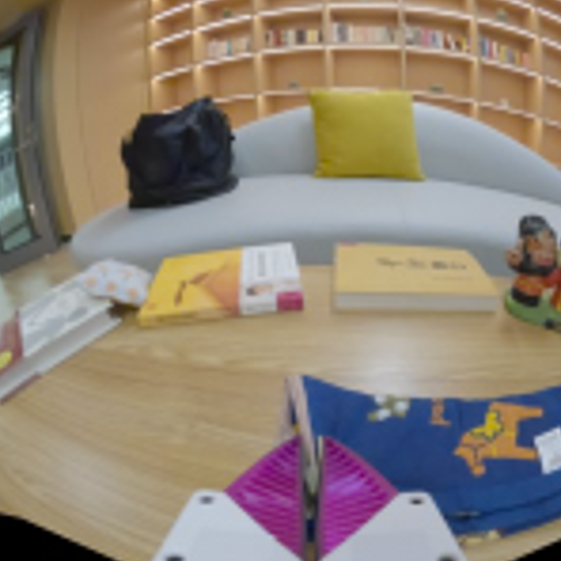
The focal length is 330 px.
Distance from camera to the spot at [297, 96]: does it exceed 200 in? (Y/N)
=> N.
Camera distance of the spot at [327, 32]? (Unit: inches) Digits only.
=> 79.0
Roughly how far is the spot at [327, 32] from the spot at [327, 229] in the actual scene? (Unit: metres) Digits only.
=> 2.206
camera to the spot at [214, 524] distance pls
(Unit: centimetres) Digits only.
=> 7.6
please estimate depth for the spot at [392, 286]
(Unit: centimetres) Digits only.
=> 37.1
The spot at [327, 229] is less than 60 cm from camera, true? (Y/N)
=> N.
